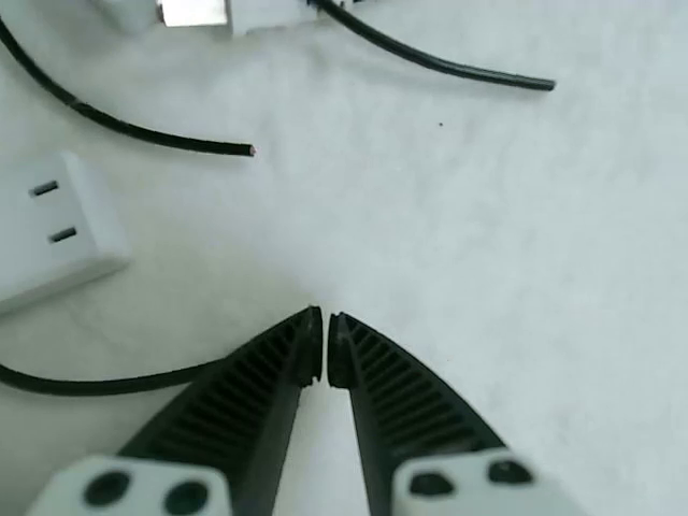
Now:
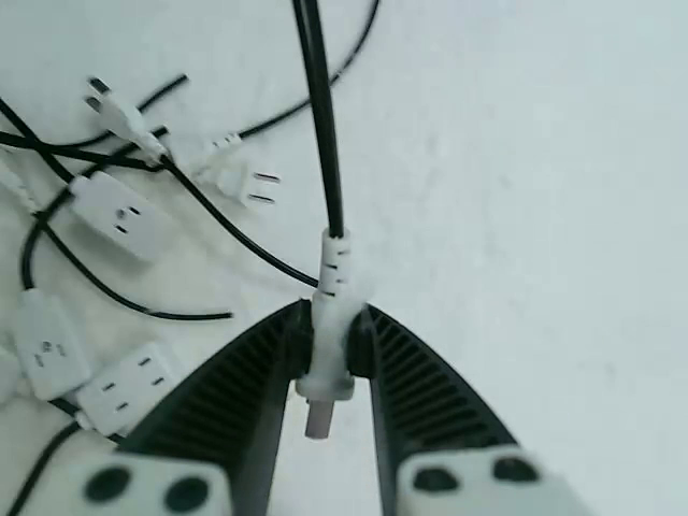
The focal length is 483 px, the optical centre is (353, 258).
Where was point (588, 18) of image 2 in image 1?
out of view
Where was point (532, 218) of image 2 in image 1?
out of view
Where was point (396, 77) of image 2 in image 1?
out of view
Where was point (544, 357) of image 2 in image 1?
out of view
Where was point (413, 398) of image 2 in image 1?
on the gripper
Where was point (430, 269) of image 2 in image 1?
[642, 141]
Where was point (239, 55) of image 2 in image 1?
out of view
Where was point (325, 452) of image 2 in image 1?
hidden
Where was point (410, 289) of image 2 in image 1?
[598, 171]
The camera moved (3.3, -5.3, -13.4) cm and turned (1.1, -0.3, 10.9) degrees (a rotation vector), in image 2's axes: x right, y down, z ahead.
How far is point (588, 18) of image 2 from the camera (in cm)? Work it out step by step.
Match in image 1: out of view, so can't triangulate
Estimated depth ~ 29.4 cm
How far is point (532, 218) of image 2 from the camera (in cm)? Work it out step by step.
Match in image 1: out of view, so can't triangulate
Estimated depth ~ 28.1 cm
